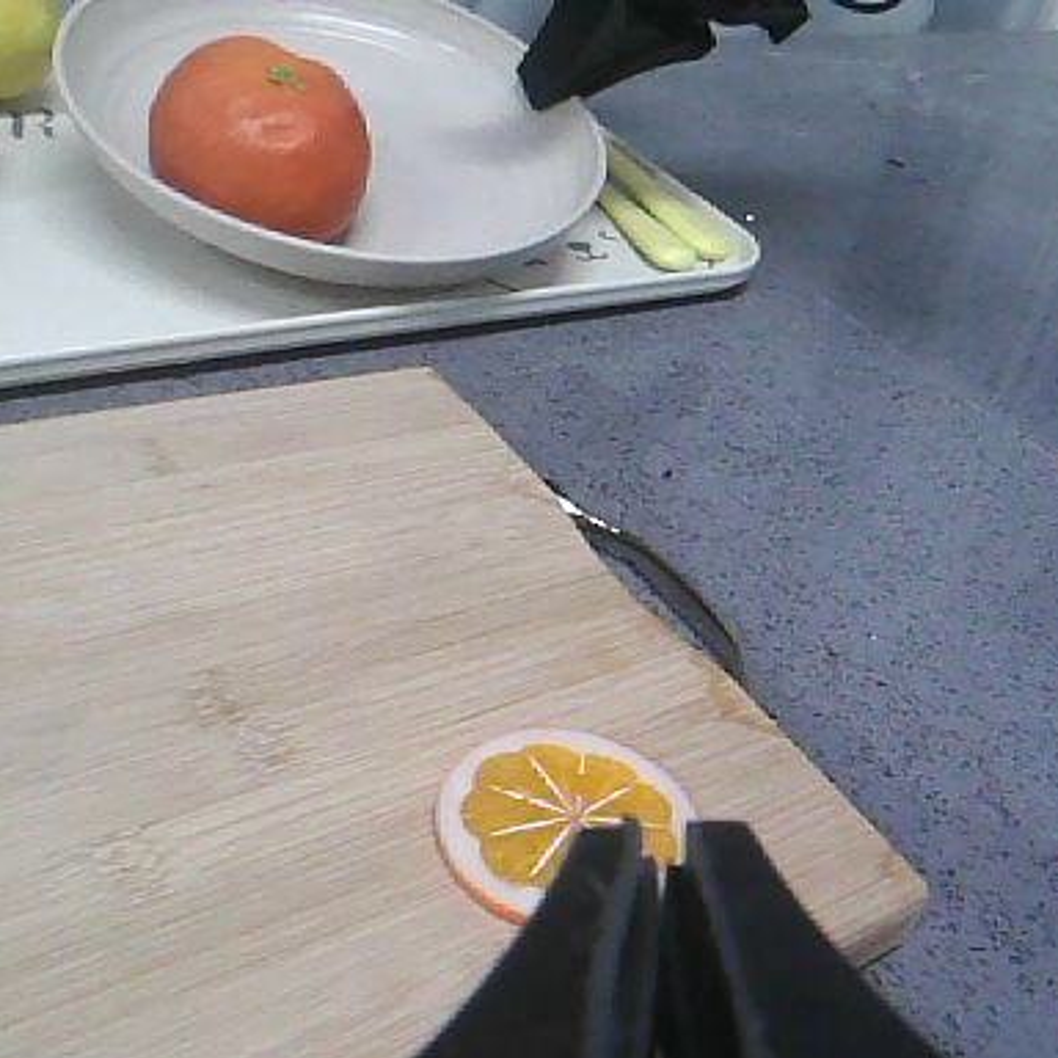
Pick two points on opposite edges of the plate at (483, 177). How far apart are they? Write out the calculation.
Physical span ≈ 20.1 cm
Edge pixels: (89, 144), (602, 144)
Span in the image = 602 - 89 = 513 px
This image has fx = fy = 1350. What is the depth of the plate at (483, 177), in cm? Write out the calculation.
Depth = focal length × physical span / span in the image = 1350 × 20.1 / 513 = 52.9 cm
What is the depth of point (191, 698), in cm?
30.9
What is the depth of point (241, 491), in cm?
36.9
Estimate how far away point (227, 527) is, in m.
0.36
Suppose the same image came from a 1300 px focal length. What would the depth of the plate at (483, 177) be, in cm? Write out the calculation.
Depth = focal length × physical span / span in the image = 1300 × 20.1 / 513 = 50.9 cm
